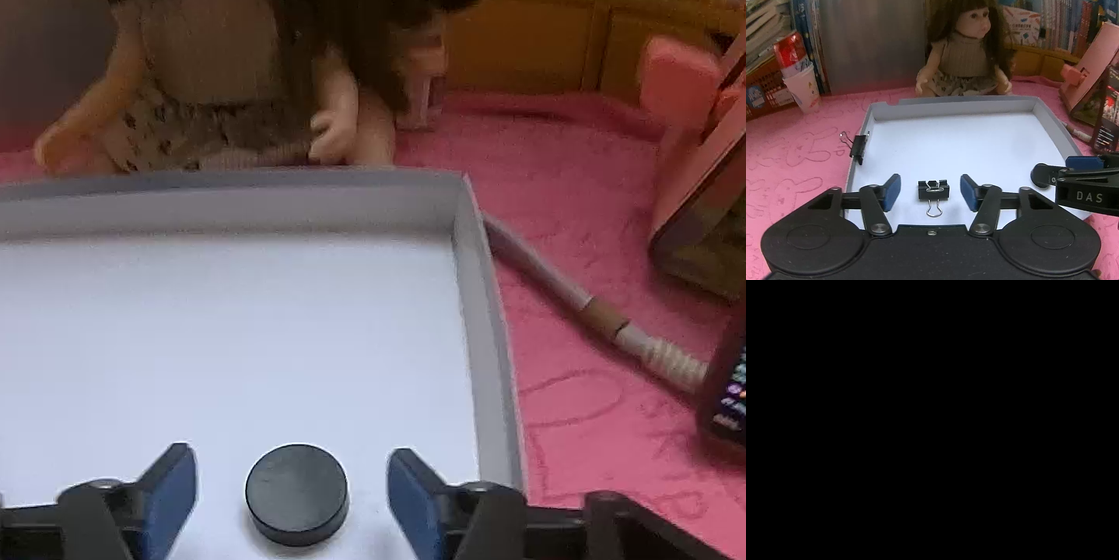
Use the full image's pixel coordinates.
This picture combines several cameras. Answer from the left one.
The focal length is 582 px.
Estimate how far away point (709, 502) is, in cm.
17.0
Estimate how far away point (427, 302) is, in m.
0.24
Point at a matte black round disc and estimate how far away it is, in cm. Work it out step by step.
Pixel: (297, 492)
Edge pixels: (244, 496), (349, 496)
Span in pixels = 349 - 244 = 105 px
Actual span ≈ 3.4 cm
Distance = focal length × actual span / span in pixels = 582 × 3.4 / 105 = 18.8 cm
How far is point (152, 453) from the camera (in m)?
0.21
